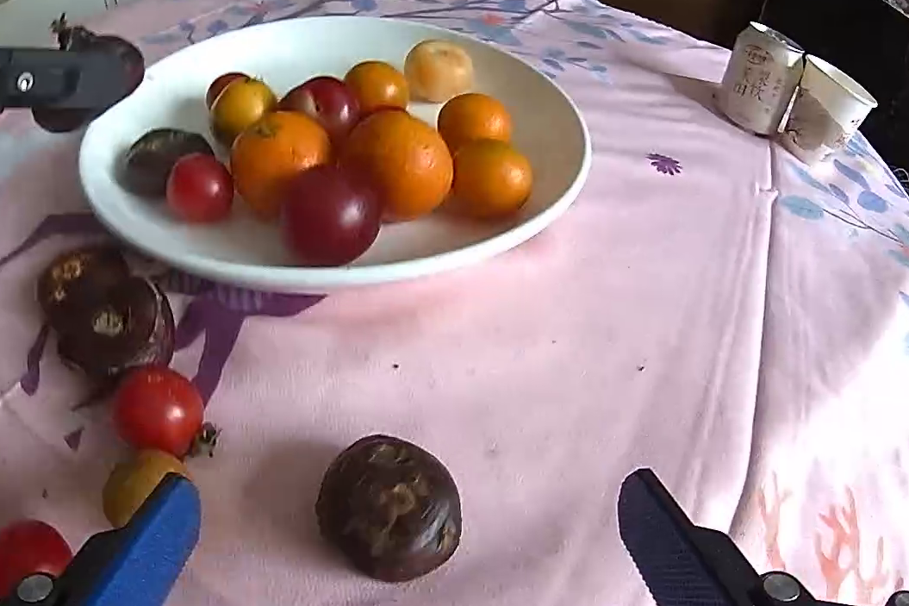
The estimated depth of the white plate from the camera is 0.212m.
From the image, the width of the smaller orange at x=491, y=174 is estimated at 0.032m.
In the real scene, the smaller orange at x=491, y=174 and the white plate at x=242, y=236 are separated by 0.106m, point to point.
Of the paper cup and the small orange at x=285, y=143, the shallower in depth is the small orange.
